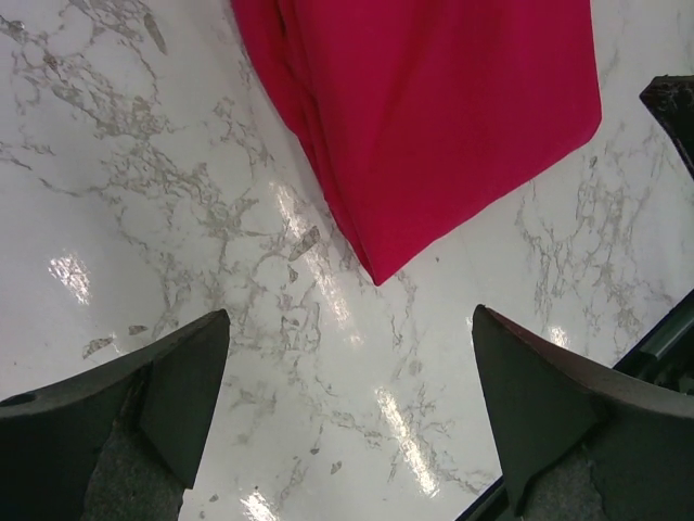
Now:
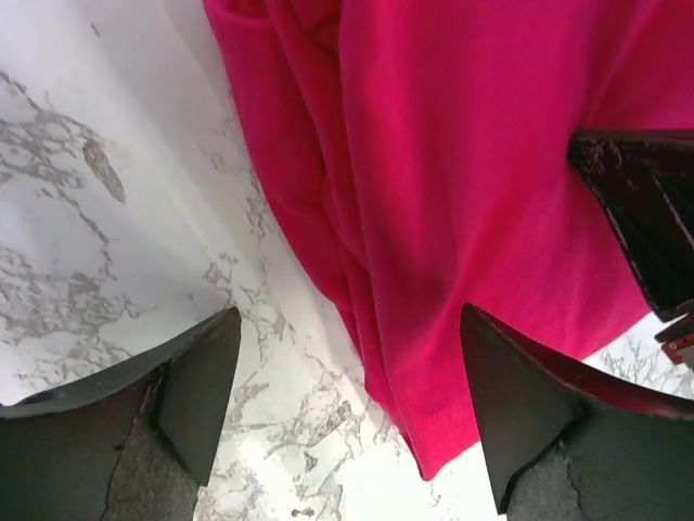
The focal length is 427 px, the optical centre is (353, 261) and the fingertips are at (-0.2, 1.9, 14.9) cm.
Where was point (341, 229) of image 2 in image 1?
[297, 69]
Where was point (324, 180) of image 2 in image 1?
[285, 37]
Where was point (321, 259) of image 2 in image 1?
[287, 100]
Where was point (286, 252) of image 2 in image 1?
[265, 100]
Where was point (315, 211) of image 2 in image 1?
[281, 62]
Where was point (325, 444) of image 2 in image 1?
[303, 261]
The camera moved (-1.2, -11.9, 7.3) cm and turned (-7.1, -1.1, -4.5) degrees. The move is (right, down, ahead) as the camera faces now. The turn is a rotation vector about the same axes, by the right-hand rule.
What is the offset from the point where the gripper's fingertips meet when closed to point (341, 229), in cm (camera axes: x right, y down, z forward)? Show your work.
Same point in image 1: (297, 69)
Lens distortion: small
With the camera's turn undone = (297, 69) rotated by (7.1, 1.1, 4.5) degrees = (320, -2)
Parallax in y = -2 − 229 = -231 px
Pixels from centre = -2 − 261 = -263 px
Depth = (focal length × move down − pixels from centre × move ahead) / parallax = (427 × (-11.9) − (-263) × 7.3) / (-231) = (-5081.3 − (-1919.9)) / (-231) = -3161.4 / (-231) = 13.7 cm
Right of the camera = (x − centre x) × depth / focal length = (341 − 353) × 13.7 / 427 = -0.4 cm
Down from the camera = (y − centre y) × depth / focal length = (229 − 261) × 13.7 / 427 = -1.0 cm
From the fingertips = (right, down, depth) − fingertips = (-0.4, -1.0, 13.7) − (-0.2, 1.9, 14.9) = (-0.2, -2.9, -1.2) cm
Would the fingertips close on that exact spot? no
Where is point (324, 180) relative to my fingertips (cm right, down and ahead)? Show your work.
Same point in image 1: (285, 37)
Lens distortion: small
With the camera's turn undone = (285, 37) rotated by (7.1, 1.1, 4.5) degrees = (310, -40)
Parallax in y = -40 − 180 = -220 px
Pixels from centre = -40 − 261 = -301 px
Depth = (focal length × move down − pixels from centre × move ahead) / parallax = (427 × (-11.9) − (-301) × 7.3) / (-220) = (-5081.3 − (-2197.3)) / (-220) = -2884 / (-220) = 13.1 cm
Right of the camera = (x − centre x) × depth / focal length = (324 − 353) × 13.1 / 427 = -0.9 cm
Down from the camera = (y − centre y) × depth / focal length = (180 − 261) × 13.1 / 427 = -2.5 cm
From the fingertips = (right, down, depth) − fingertips = (-0.9, -2.5, 13.1) − (-0.2, 1.9, 14.9) = (-0.7, -4.4, -1.8) cm
Would the fingertips close on that exact spot? no
